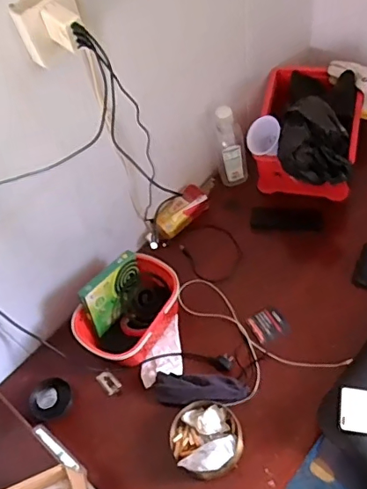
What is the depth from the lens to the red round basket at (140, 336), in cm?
107.7
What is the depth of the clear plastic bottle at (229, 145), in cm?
119.6
